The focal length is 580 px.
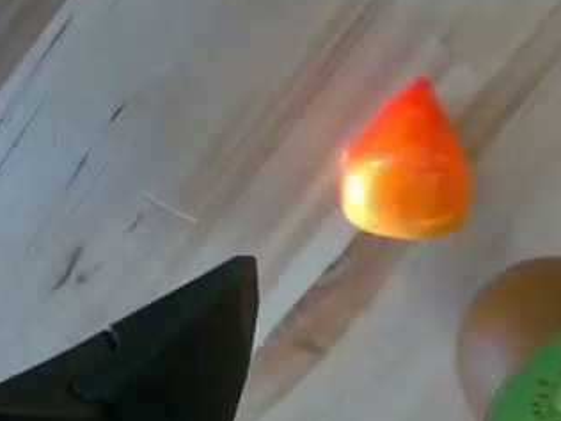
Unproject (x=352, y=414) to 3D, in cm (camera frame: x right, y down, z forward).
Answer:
(2.1, 5.7, 16.2)

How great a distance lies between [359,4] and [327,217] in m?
0.052

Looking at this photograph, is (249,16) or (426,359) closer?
(249,16)

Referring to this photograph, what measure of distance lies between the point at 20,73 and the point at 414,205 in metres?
0.095

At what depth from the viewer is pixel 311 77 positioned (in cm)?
13.7

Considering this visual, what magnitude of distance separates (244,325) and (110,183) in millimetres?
64

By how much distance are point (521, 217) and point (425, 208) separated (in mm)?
42

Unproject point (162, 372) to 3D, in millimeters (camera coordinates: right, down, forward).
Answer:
(-14, 19, 71)

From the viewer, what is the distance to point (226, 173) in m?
0.145

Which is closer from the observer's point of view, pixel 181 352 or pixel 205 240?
pixel 181 352

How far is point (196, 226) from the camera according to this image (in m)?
0.149

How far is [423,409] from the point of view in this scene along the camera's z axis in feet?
0.527

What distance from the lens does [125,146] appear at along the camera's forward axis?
0.144 metres

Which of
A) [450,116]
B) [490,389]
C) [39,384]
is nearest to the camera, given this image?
[39,384]

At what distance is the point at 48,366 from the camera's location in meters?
0.070

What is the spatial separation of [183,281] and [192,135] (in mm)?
38

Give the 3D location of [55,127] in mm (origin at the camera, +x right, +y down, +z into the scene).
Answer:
(-52, -20, 144)

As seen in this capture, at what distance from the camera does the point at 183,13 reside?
134mm

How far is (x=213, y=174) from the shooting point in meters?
0.145

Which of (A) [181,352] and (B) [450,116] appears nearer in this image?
(A) [181,352]

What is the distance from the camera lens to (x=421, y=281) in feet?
0.492

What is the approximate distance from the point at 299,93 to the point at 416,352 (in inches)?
3.03

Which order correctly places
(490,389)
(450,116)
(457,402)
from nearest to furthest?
(490,389) → (450,116) → (457,402)
